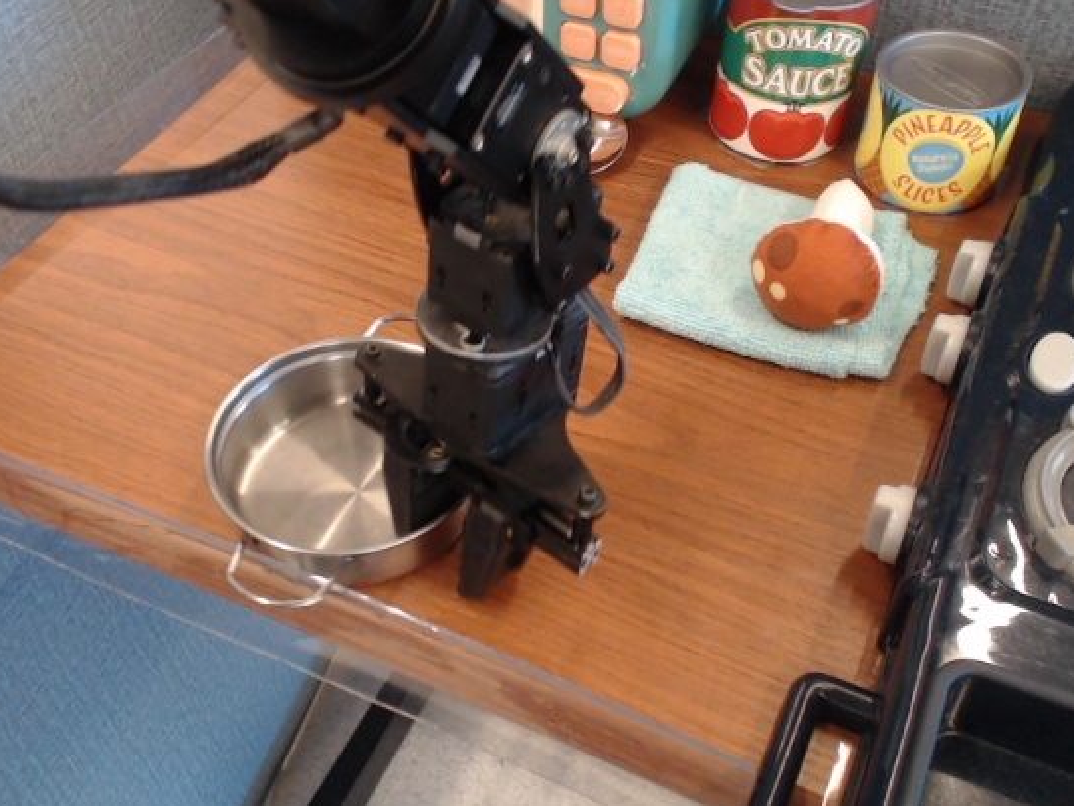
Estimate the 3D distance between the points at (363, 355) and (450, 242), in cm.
8.1
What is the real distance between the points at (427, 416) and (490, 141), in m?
0.122
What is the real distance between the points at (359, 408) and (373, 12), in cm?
20.7
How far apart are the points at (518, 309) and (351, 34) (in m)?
0.124
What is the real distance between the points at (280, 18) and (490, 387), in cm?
14.1
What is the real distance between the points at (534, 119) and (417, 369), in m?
0.129
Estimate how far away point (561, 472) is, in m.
0.363
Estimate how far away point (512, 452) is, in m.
0.366
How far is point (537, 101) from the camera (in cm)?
27.7
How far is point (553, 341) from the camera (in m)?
0.358
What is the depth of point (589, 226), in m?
0.323
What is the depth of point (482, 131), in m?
0.267
